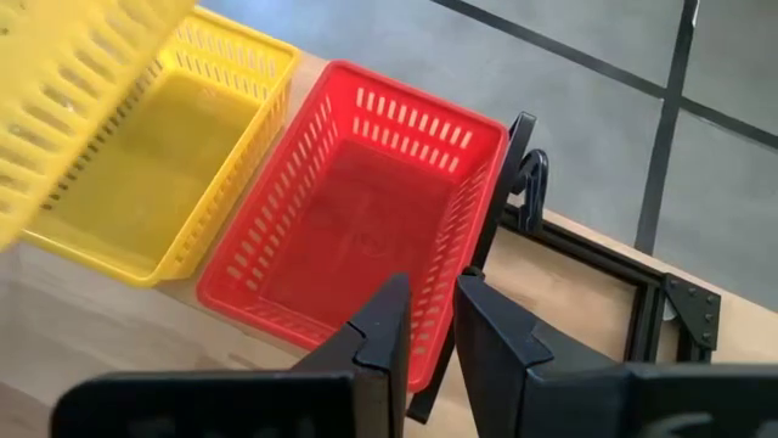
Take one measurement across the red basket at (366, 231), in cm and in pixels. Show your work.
Physical size ≈ 15.2 cm
Edges: (307, 348), (412, 87)
Size in pixels = √((412 - 307)² + (348 - 87)²) = 281 px
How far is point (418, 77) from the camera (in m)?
1.546
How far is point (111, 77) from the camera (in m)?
0.128
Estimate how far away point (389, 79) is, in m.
0.228
